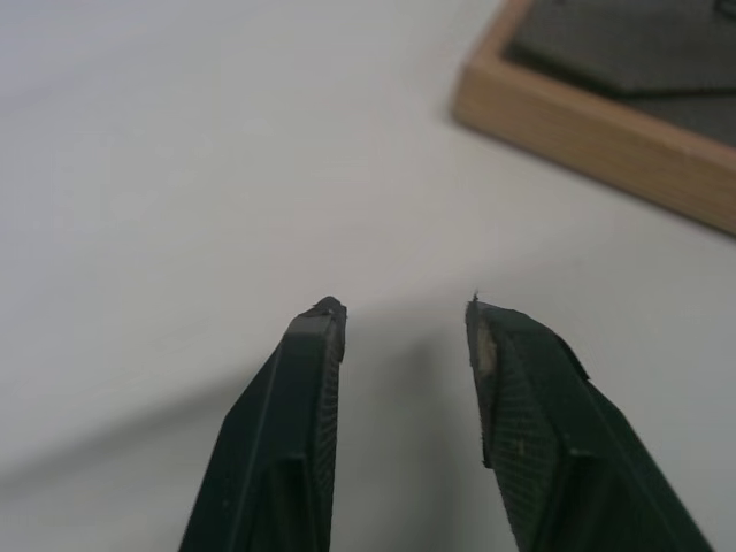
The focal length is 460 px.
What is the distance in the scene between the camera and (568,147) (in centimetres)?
13.1

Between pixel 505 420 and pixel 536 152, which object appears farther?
pixel 536 152

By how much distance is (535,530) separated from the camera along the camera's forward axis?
65mm

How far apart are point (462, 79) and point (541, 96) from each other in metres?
0.022

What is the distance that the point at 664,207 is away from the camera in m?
0.132

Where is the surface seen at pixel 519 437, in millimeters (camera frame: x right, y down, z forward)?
(23, 25, 69)

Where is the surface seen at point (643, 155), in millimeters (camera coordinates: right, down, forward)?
(76, -34, 123)

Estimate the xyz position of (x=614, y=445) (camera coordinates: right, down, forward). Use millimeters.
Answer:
(33, 23, 60)

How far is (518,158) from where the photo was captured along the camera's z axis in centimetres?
14.0

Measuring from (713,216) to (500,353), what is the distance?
3.71 inches

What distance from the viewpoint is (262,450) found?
2.40 inches

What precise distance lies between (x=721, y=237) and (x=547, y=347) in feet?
0.322

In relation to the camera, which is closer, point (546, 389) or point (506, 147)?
point (546, 389)

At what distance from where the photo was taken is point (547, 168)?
13.8 cm

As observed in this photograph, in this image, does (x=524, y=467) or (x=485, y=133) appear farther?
(x=485, y=133)

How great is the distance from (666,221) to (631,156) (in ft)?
0.078

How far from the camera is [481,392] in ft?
0.268

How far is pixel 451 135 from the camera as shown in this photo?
142mm

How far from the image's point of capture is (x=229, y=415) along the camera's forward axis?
67 millimetres

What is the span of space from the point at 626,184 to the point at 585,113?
26 millimetres
